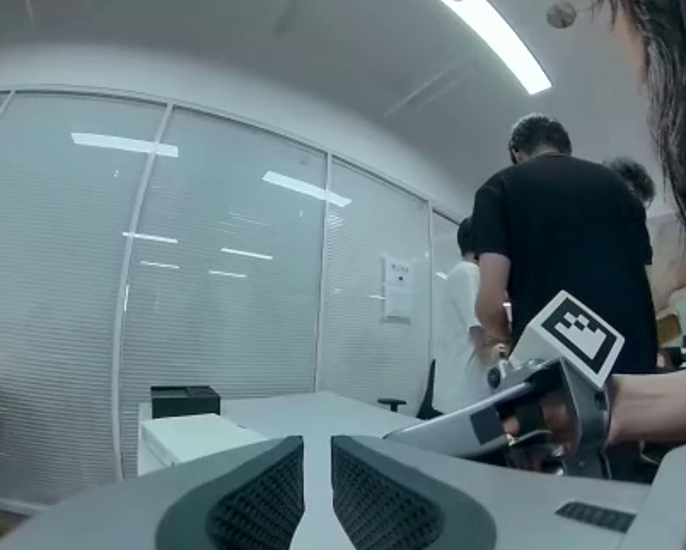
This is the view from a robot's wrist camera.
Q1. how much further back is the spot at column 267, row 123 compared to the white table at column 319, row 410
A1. 0.46 m

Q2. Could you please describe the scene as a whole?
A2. Two dark gripper fingers with textured inner surfaces extend into the view above a pale table, on which a dark box and a pale flat box rest near the left side. On the right, a person's arm reaches in beside a device carrying a black-and-white marker, and several people stand behind it. A glass partition with closed blinds runs along the back of the room, beneath a ceiling with a bright elongated light.

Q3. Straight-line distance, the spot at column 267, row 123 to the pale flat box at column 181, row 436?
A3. 1.67 m

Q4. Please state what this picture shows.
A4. The picture shows an office-like room seen from a gripper-mounted camera, with a pale table, a glass partition, several people and a handheld device bearing a black-and-white square marker.

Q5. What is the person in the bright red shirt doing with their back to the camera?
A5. The shirt is black, not red; the person is standing.

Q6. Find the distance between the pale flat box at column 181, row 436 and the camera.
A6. 0.45 m

